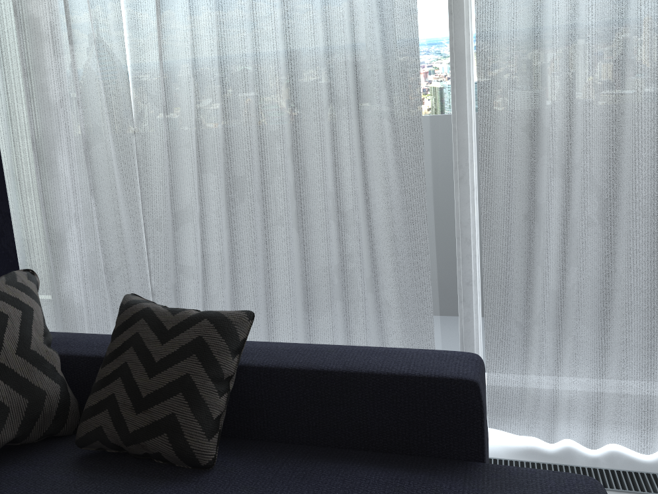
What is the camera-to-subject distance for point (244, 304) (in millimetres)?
2266

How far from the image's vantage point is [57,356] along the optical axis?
167 centimetres

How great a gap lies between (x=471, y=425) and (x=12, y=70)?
2.19m

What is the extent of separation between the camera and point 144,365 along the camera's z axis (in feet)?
4.95

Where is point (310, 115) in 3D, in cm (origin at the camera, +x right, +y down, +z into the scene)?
(-6, -47, 205)

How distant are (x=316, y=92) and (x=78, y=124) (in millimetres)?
1004

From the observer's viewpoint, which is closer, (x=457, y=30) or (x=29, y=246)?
(x=457, y=30)

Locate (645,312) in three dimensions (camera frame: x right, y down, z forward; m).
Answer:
(0.98, 0.20, 1.83)

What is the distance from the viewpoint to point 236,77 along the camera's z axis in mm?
2075

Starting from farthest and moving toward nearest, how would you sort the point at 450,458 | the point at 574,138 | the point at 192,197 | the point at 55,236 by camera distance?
the point at 55,236 > the point at 192,197 > the point at 574,138 > the point at 450,458

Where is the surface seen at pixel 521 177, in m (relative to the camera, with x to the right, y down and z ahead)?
(0.61, -0.22, 1.84)

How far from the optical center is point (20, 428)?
1.54m

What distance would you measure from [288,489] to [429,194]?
1132 millimetres

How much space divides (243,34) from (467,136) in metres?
0.88

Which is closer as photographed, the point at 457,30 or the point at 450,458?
the point at 450,458

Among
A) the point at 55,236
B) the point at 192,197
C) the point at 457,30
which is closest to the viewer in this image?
the point at 457,30

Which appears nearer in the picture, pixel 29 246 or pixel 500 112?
pixel 500 112

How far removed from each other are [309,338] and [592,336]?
963 mm

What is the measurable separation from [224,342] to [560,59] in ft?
4.26

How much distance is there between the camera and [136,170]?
227 cm

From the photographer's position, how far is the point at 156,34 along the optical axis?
7.11 feet

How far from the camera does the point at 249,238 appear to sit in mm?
2221

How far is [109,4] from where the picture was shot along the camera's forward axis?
2155 millimetres
